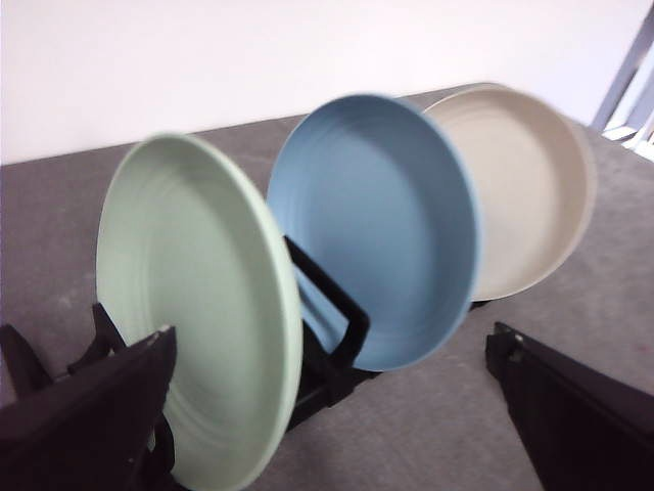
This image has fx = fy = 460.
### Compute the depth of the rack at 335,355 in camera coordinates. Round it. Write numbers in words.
fourteen inches

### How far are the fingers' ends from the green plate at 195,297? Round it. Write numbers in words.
seven inches

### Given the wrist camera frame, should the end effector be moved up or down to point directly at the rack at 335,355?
down

